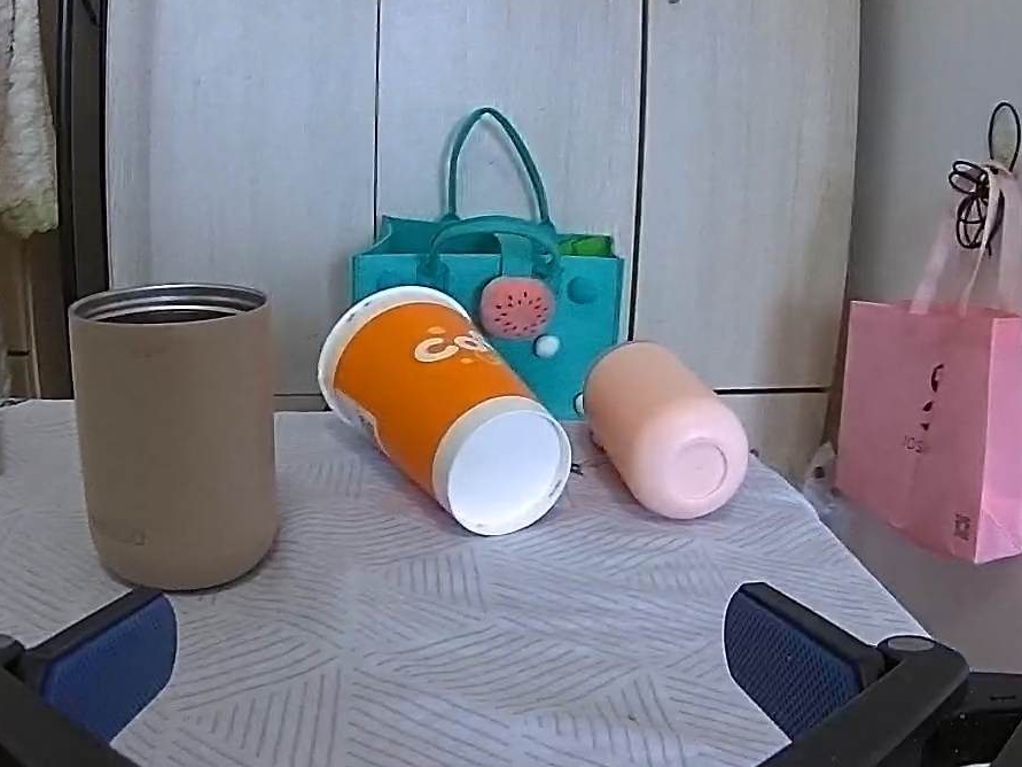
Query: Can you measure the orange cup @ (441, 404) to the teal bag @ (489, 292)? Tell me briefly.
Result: roughly 21.5 inches
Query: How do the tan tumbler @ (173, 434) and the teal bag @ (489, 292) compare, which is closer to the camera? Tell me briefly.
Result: Going with the tan tumbler.
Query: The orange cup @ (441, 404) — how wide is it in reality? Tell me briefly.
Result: Best guess: 2.7 inches.
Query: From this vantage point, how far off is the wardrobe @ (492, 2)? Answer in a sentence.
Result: It's roughly 39.8 inches from the lens.
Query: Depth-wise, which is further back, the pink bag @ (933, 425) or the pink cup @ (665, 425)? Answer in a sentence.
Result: I'd go with the pink bag.
